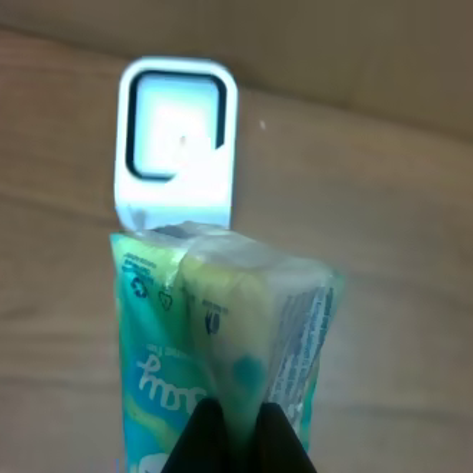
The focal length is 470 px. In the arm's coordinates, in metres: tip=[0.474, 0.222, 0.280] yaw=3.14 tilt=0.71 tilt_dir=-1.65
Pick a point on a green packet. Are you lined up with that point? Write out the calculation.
Green packet: at (214, 344)
Going straight down, the gripper lands at: (251, 426)
Error right in the picture ≈ -0.007 m
Error up in the picture ≈ 0.016 m
Picture right, in the arm's axes = (cos(yaw), sin(yaw)) = (cos(3.14), sin(3.14)) = (-1.000, 0.002)
Picture up, in the arm's axes = (-sin(yaw), cos(yaw)) = (-0.002, -1.000)
Move = error right × picture right + error up × picture up = -0.007 × (-1.000, 0.002) + 0.016 × (-0.002, -1.000) = (0.007, -0.016) m
Goal = tip + move = (0.474, 0.222) + (0.007, -0.016) = (0.481, 0.206) m
Length of the move = √(0.007² + (-0.016)²) = 0.017 m
Lined up (within 0.02 m)? 0.017 < 0.02, so yes
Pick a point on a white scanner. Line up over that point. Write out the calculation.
White scanner: at (175, 144)
Going straight down, the gripper lands at: (251, 426)
Error right in the picture ≈ -0.045 m
Error up in the picture ≈ 0.184 m
Picture right, in the arm's axes = (cos(yaw), sin(yaw)) = (cos(3.14), sin(3.14)) = (-1.000, 0.002)
Picture up, in the arm's axes = (-sin(yaw), cos(yaw)) = (-0.002, -1.000)
Move = error right × picture right + error up × picture up = -0.045 × (-1.000, 0.002) + 0.184 × (-0.002, -1.000) = (0.045, -0.184) m
Goal = tip + move = (0.474, 0.222) + (0.045, -0.184) = (0.519, 0.038) m
Length of the move = √(0.045² + (-0.184)²) = 0.189 m
Lined up to begin with (within 0.02 m)? 0.189 ≥ 0.02, so no
